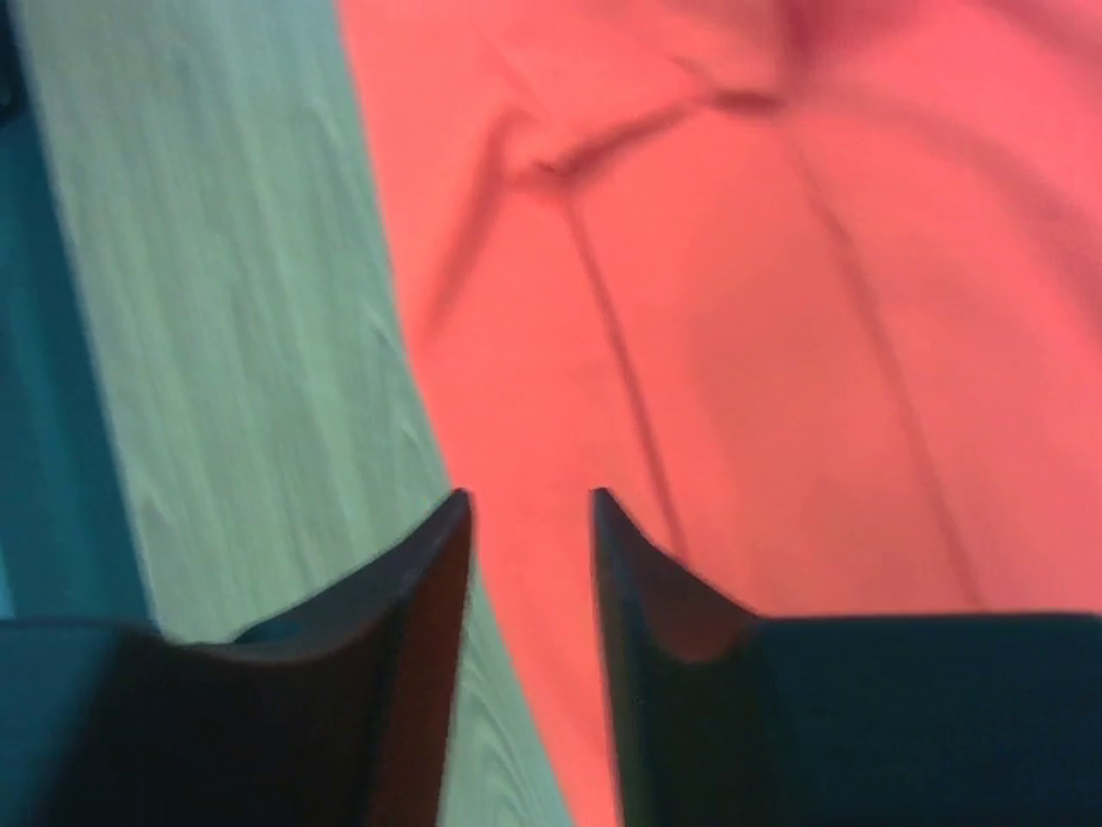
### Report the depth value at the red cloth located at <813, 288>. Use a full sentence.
The range from the camera to the red cloth located at <813, 288> is 0.213 meters.

